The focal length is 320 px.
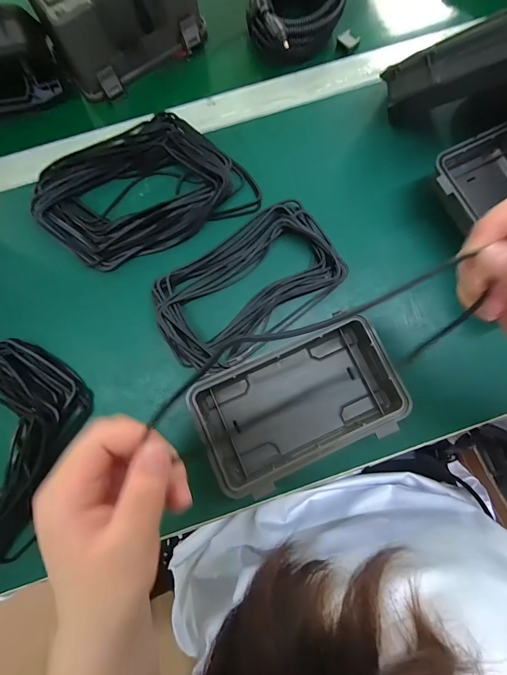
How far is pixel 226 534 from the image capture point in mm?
385

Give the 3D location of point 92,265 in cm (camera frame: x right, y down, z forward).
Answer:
(-16.8, -7.6, 33.4)

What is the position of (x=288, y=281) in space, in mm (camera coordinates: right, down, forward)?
(36, -59, 331)

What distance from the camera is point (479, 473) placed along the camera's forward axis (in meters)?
0.564

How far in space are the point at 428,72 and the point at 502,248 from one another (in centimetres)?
23.7

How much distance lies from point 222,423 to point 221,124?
330 mm

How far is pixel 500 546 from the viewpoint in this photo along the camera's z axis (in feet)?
0.854

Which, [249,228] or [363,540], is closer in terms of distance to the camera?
[363,540]

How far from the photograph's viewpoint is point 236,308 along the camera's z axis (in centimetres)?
33.1

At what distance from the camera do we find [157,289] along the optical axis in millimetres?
319

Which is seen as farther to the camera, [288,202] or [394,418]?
[288,202]

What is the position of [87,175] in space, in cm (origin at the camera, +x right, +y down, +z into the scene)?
(-17.8, -17.4, 34.3)

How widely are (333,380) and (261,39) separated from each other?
0.396m

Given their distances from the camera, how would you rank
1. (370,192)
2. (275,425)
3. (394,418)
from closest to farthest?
(394,418) < (275,425) < (370,192)

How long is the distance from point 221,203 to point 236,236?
0.041 meters

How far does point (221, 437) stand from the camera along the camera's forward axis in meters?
0.286

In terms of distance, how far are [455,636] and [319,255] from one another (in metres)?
0.299

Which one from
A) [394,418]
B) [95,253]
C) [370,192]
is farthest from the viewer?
[370,192]

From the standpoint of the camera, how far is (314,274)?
1.084 ft

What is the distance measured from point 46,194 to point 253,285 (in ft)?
0.766

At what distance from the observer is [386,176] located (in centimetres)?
41.2

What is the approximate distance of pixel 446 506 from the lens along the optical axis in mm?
320

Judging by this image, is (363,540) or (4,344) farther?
(4,344)
